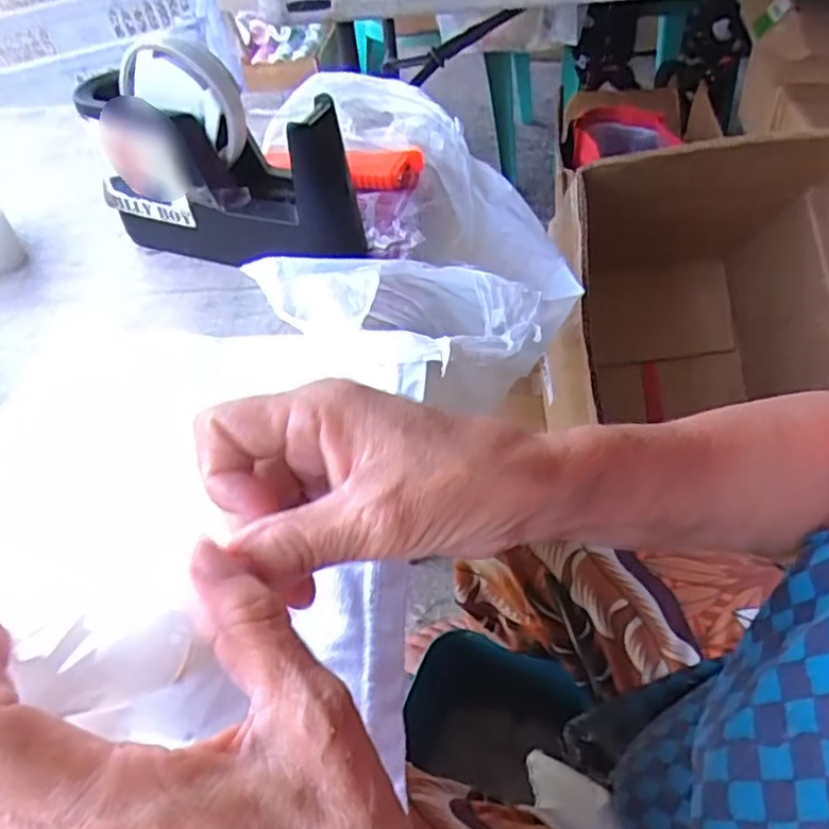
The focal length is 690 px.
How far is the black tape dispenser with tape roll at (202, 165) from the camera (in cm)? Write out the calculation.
Endpoints: (78, 114), (337, 114)
True span ≈ 17.0 cm
Apparent span = 337 - 78 = 259 px
Depth = focal length × true span / apparent span = 690 × 17.0 / 259 = 45.3 cm
